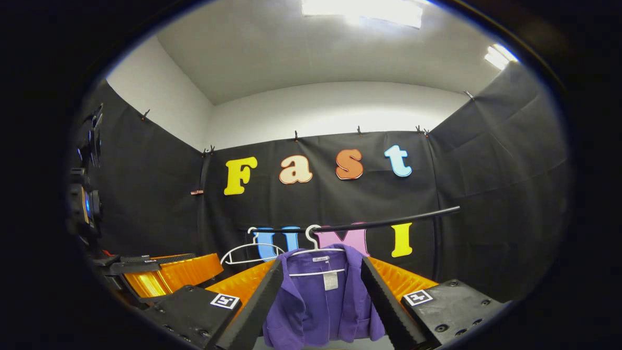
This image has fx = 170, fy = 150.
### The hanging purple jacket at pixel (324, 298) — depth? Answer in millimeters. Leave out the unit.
413

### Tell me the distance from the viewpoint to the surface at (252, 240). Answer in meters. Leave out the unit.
0.743

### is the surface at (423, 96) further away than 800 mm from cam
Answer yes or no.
Yes.

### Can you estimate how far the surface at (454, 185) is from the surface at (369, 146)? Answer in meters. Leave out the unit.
0.715

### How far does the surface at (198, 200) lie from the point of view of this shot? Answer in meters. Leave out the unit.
1.058

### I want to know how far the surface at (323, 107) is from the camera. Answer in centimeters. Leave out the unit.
166.9

